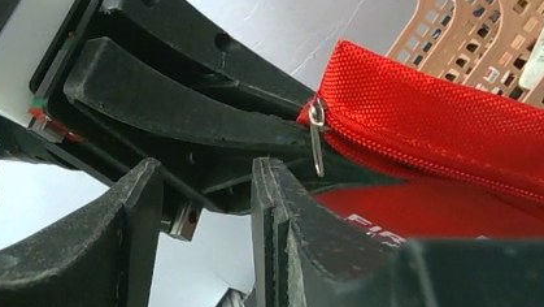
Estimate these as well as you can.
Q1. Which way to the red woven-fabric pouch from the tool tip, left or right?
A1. Right.

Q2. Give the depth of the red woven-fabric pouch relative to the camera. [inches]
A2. Roughly 6.0 inches.

